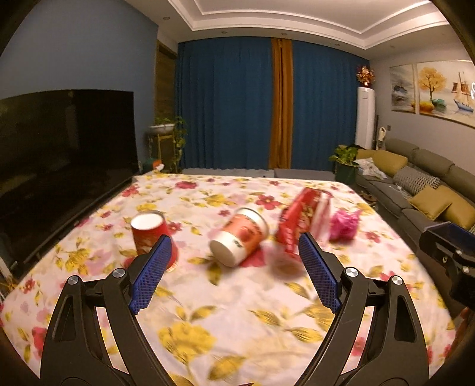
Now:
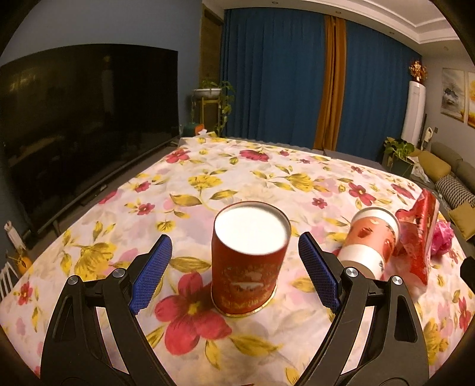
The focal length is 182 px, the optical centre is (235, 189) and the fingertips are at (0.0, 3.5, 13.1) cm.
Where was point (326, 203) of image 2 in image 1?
[230, 213]
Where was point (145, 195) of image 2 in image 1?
[108, 219]
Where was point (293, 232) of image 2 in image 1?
[196, 232]
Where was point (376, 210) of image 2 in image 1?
[242, 209]
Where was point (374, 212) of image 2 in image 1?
[240, 211]
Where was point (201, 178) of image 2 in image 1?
[144, 205]
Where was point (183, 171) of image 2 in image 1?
[133, 202]
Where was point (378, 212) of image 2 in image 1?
[243, 210]
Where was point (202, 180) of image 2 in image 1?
[144, 206]
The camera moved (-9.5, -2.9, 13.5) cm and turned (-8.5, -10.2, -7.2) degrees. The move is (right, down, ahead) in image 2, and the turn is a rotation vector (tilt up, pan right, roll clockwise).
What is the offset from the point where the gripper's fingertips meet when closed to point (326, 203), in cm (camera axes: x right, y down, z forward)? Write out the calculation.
Match in image 1: (230, 213)
Lens distortion: too large to triangulate
Depth: about 27.7 cm
Right of the camera: about 15.2 cm
Down from the camera: about 2.4 cm
Offset = (right, down, depth) - fingertips = (15.2, 2.4, 27.7) - (0.0, 3.5, 13.1) = (15.2, -1.1, 14.6) cm
Would closing now pinch that exact spot? no
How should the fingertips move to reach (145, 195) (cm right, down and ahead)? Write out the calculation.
Match in image 1: (108, 219)
Lens distortion: too large to triangulate
Depth: about 28.1 cm
Right of the camera: about -15.2 cm
Down from the camera: about 1.1 cm
Offset = (right, down, depth) - fingertips = (-15.2, 1.1, 28.1) - (0.0, 3.5, 13.1) = (-15.2, -2.4, 15.0) cm
Would closing now pinch that exact spot? no
